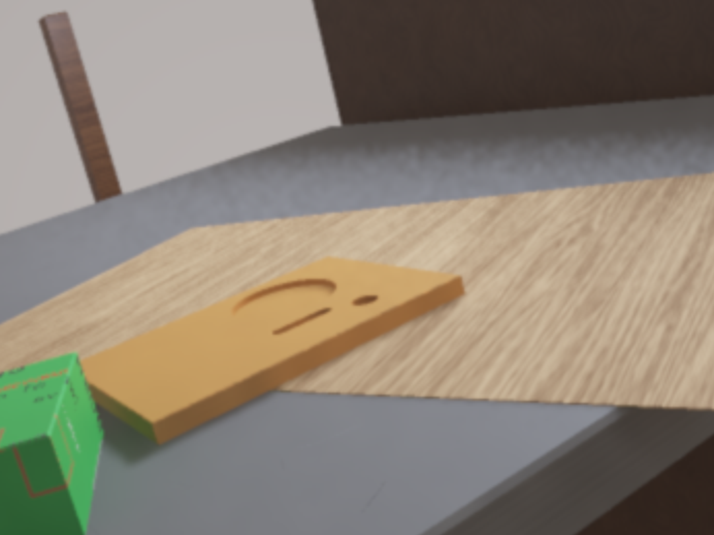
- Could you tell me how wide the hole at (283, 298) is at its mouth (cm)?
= 5.2
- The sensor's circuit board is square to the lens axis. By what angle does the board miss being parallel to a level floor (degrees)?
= 74
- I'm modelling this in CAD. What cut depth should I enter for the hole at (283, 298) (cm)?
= 0.4
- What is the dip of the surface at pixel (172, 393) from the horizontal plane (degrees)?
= 0
